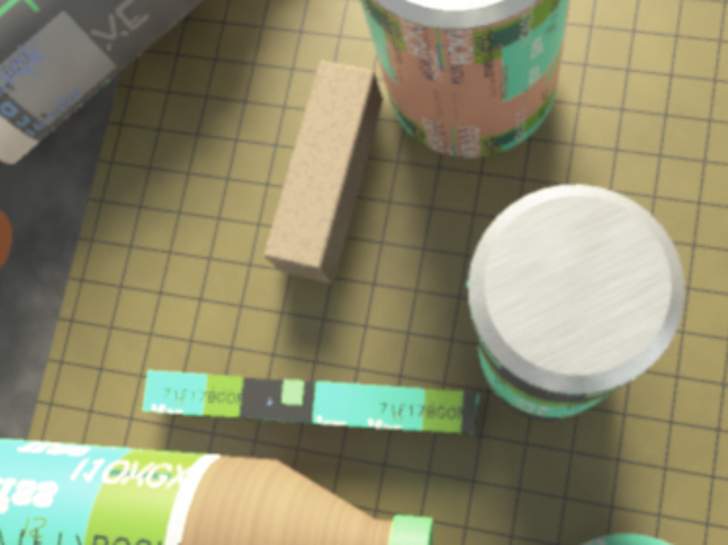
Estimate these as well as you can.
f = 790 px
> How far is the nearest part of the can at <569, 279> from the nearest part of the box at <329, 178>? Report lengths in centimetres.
7
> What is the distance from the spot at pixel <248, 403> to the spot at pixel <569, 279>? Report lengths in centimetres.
17
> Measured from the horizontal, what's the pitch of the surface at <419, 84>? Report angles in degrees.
90
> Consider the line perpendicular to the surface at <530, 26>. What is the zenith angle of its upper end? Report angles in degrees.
90
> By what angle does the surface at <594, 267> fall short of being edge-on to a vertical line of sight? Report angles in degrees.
90
